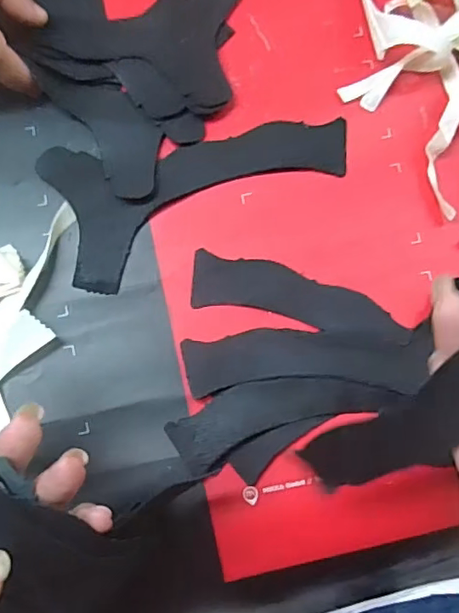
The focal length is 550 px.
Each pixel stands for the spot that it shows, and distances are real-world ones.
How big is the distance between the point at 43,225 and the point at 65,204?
0.062 feet

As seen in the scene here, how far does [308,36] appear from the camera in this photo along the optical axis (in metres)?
0.378

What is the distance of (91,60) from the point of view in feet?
1.170

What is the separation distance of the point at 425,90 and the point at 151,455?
28.4cm

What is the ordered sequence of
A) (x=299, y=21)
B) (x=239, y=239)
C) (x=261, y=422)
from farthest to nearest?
(x=299, y=21) > (x=239, y=239) > (x=261, y=422)

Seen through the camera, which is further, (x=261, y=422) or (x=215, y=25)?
(x=215, y=25)

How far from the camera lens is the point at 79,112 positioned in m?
0.349

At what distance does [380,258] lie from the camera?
1.136 feet

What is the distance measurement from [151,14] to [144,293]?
181 millimetres

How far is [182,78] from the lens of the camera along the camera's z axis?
35.6cm

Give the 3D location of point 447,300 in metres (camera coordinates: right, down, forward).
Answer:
(0.077, -0.002, 0.203)

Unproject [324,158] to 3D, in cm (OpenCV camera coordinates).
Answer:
(5.8, -9.1, 35.8)

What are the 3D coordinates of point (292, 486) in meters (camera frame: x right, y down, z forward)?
(0.036, 0.103, 0.311)

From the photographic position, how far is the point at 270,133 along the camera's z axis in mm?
358

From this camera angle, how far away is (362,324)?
12.84 inches

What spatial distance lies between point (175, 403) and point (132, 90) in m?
0.196

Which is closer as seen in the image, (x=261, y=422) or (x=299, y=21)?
(x=261, y=422)

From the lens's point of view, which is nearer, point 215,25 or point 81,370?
point 81,370

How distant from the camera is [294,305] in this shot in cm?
33.7

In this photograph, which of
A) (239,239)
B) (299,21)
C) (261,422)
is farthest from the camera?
(299,21)

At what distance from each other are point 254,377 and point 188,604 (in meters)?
0.155

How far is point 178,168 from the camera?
1.140ft

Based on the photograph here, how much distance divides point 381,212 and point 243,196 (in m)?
0.086
